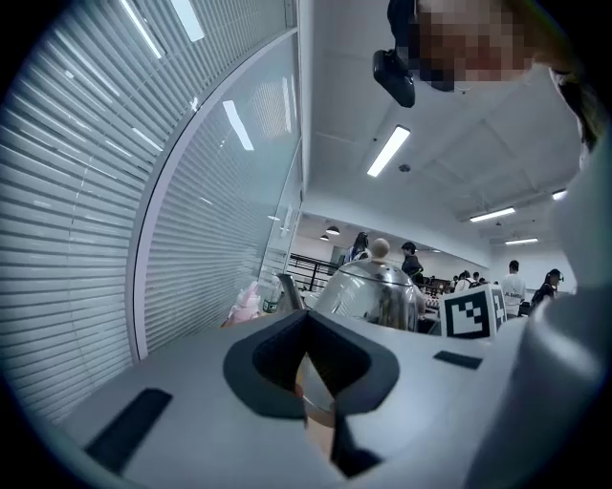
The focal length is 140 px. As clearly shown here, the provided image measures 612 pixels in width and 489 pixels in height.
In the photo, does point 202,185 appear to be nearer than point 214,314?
Yes

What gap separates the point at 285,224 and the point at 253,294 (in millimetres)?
1577

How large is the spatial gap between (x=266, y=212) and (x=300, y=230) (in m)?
4.870

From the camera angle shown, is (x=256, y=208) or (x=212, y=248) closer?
(x=212, y=248)

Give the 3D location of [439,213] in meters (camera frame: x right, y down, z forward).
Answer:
(4.295, -0.931, 3.643)

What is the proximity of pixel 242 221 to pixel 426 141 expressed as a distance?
3.502 m

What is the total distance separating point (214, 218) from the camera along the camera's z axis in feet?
1.718

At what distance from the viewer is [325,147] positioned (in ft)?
9.953

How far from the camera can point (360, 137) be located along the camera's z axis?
8.169 feet

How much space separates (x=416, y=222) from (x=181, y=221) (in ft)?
16.138

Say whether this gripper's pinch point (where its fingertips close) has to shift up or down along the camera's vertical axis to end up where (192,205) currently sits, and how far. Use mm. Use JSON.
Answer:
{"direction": "up", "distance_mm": 172}

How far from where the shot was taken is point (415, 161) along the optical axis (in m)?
2.600

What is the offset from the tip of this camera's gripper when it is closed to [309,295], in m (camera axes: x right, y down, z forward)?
(0.060, 1.180, 3.089)

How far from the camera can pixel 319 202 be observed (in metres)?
3.640

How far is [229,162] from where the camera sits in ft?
1.652

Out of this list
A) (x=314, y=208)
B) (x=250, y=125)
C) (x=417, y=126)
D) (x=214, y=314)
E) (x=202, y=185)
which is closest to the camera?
(x=202, y=185)

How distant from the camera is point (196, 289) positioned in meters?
0.489

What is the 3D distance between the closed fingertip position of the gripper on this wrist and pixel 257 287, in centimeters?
47.8

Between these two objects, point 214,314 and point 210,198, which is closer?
point 210,198

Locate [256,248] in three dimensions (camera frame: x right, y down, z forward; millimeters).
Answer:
(-392, 53, 1104)

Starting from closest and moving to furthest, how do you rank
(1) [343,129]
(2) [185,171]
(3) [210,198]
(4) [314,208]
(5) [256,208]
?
(2) [185,171] < (3) [210,198] < (5) [256,208] < (1) [343,129] < (4) [314,208]

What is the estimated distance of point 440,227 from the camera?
363.9cm

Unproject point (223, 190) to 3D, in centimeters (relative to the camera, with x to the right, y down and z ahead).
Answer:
(-34.1, -21.3, 52.7)

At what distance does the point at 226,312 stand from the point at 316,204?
3270 millimetres

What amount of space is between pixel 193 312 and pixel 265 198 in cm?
83.7

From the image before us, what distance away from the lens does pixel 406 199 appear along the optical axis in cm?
364.8

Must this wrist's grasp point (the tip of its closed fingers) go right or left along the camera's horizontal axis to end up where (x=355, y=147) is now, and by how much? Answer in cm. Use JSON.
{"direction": "right", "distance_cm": 108.8}
